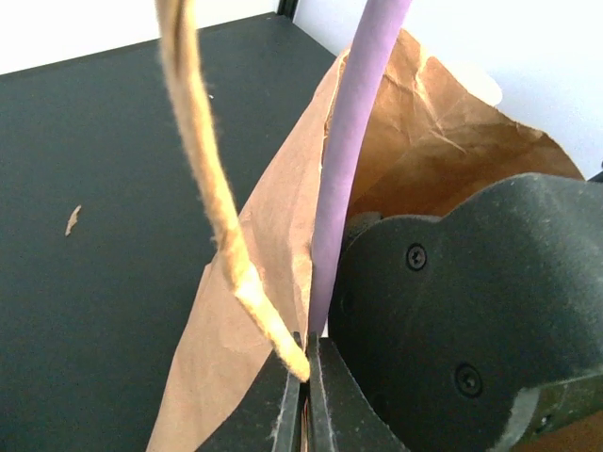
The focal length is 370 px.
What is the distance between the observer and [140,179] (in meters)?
0.457

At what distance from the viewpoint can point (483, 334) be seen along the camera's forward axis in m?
0.069

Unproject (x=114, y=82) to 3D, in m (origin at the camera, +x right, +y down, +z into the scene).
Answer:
(-0.276, -0.214, 0.536)

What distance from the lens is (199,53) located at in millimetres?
631

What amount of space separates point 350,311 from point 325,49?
0.759 m

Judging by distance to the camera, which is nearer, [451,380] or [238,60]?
[451,380]

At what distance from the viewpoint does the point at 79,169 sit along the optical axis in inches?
17.35

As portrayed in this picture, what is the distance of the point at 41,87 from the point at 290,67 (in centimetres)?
39.5

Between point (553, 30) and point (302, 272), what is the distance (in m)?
0.664

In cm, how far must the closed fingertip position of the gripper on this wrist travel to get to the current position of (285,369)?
2.5

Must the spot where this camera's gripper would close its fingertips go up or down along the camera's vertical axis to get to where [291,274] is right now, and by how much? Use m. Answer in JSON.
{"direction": "up", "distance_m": 0.021}

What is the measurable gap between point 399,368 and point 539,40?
0.671 m

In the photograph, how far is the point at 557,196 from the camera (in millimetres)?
63

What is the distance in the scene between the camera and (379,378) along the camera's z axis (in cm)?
9.3

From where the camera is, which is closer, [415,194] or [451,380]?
[451,380]

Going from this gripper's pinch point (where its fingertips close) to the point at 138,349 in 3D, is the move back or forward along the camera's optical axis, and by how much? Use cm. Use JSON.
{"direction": "forward", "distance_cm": 25.5}

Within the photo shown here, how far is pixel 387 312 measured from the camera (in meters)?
0.091

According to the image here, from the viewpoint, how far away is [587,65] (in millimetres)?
541

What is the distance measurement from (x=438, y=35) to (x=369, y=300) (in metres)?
0.704

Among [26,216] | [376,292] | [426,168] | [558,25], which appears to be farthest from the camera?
[558,25]

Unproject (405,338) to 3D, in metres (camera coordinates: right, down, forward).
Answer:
(0.024, 0.026, 0.086)

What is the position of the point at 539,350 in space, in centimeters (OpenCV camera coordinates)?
(3.9, 2.0, 6.1)

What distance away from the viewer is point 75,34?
1.743ft

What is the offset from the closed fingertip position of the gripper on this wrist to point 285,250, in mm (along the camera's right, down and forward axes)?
(-5, -27, 11)

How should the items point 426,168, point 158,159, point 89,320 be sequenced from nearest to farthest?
1. point 426,168
2. point 89,320
3. point 158,159

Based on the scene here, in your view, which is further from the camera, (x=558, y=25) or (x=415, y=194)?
(x=558, y=25)

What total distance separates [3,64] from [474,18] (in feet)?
2.316
